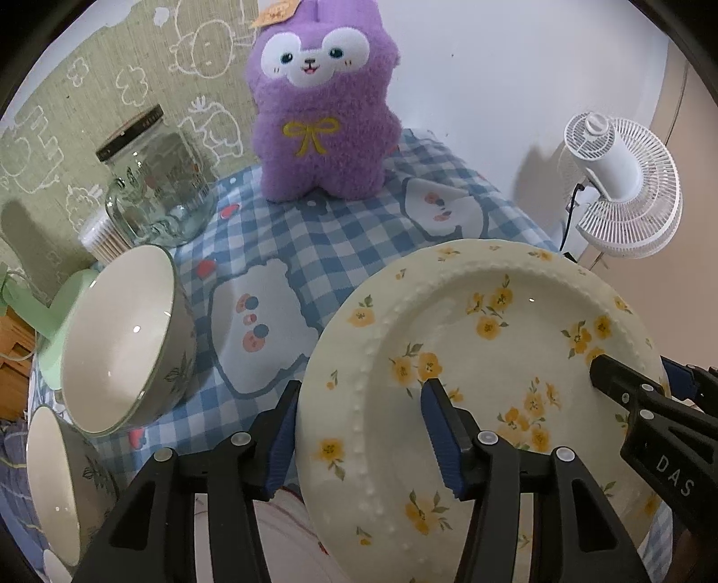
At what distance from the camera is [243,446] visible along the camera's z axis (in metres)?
0.074

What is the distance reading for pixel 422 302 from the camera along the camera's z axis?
5.18 inches

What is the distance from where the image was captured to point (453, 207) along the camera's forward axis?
0.214 metres

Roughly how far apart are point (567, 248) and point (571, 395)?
1.150 metres

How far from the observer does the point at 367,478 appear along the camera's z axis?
0.287 feet

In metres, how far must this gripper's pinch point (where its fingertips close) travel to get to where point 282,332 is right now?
0.072

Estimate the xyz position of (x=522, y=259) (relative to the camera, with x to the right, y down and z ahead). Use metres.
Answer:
(0.097, -0.033, 0.145)

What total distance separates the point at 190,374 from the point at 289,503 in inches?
3.66

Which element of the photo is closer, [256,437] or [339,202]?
[256,437]

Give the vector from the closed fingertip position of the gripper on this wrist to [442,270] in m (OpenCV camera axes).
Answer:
(0.042, -0.057, 0.008)

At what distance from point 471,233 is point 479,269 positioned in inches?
2.90

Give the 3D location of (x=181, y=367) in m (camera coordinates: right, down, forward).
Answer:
(-0.096, 0.028, 0.122)

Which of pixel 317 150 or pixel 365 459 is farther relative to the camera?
pixel 317 150

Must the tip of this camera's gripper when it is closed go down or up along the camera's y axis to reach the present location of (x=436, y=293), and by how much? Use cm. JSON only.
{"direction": "up", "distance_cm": 4.5}

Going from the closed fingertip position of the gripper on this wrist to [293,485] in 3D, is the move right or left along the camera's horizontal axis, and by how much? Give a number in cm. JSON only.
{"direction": "left", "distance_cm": 3.8}

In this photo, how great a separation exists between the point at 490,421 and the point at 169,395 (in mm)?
167

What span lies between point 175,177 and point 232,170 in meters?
0.105

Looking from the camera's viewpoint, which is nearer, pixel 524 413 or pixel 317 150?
pixel 524 413

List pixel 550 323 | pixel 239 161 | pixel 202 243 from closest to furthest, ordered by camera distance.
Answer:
pixel 550 323 < pixel 202 243 < pixel 239 161

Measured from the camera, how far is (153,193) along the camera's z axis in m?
0.171

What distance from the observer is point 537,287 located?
0.463ft

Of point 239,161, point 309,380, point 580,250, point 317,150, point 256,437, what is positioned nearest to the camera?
point 256,437

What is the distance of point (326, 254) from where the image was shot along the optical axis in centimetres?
20.3

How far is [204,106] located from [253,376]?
27.8cm

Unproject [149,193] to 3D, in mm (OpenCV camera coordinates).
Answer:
(-184, -103, 169)

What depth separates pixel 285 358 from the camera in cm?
16.7

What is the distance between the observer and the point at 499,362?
0.443 ft
